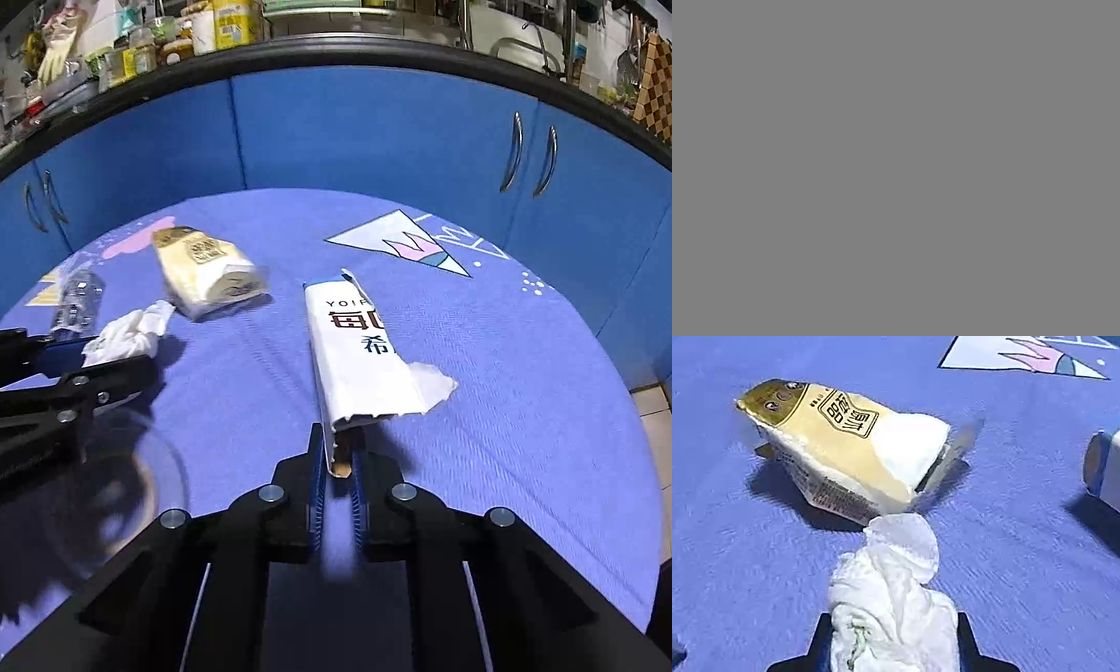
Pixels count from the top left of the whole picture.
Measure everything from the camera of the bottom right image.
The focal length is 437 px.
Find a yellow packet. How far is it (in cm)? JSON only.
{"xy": [846, 455], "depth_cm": 15.4}
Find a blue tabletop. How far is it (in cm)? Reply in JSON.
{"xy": [726, 553], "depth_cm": 15.6}
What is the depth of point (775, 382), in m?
0.157
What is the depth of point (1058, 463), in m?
0.197
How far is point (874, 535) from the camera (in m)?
0.131
